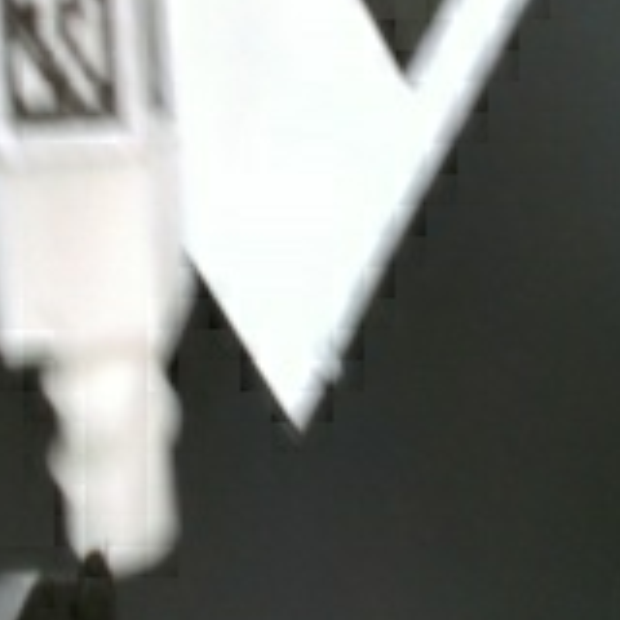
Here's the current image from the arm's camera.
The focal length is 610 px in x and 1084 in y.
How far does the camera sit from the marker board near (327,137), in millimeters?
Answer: around 140 millimeters
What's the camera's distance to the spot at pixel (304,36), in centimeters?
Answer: around 13.8 centimeters
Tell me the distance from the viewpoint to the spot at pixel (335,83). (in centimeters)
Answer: around 13.9 centimeters
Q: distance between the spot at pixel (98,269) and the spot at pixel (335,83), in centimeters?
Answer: around 5.7 centimeters
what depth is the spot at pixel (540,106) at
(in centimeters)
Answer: around 14.1 centimeters
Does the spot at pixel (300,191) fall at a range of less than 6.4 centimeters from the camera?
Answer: no
